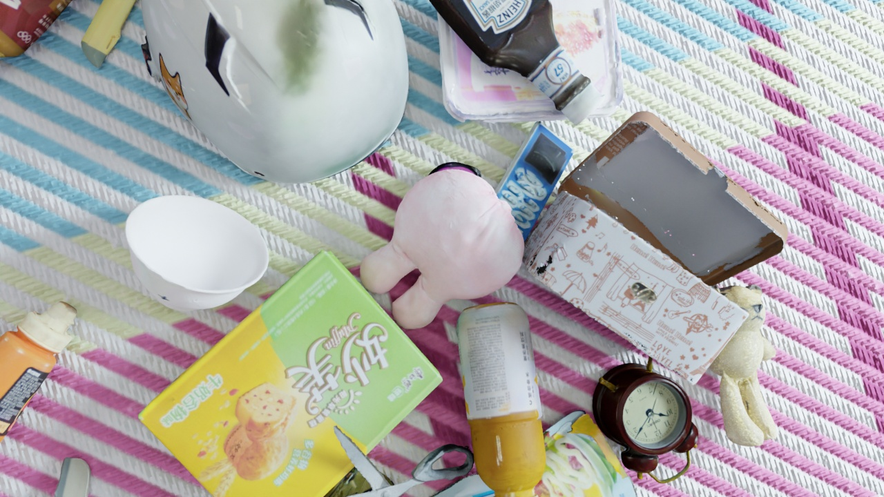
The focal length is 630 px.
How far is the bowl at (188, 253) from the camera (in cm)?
55.3
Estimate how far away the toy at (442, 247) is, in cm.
57.6
